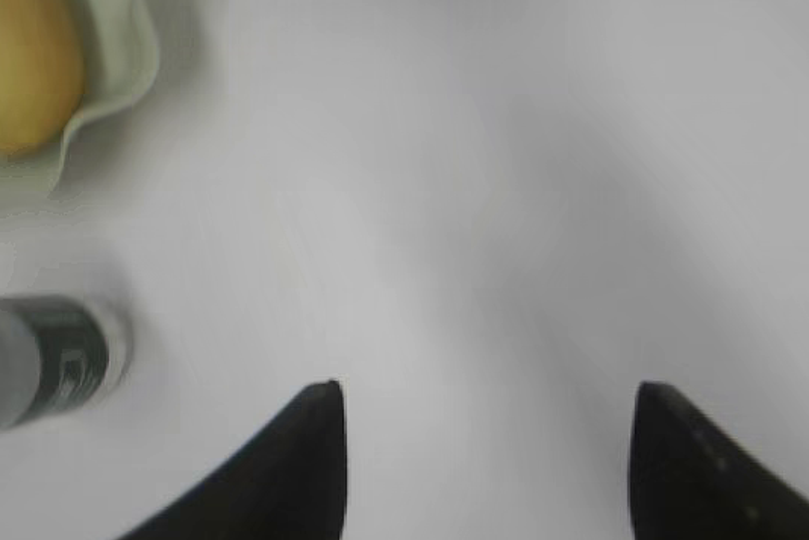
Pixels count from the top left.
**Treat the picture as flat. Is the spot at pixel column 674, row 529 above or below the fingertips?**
Below.

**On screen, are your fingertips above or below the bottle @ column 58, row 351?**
Below.

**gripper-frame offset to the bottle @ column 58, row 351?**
17.5 centimetres to the left; 8.0 centimetres down; 17.3 centimetres forward.

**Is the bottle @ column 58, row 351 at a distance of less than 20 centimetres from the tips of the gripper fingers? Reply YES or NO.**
NO.

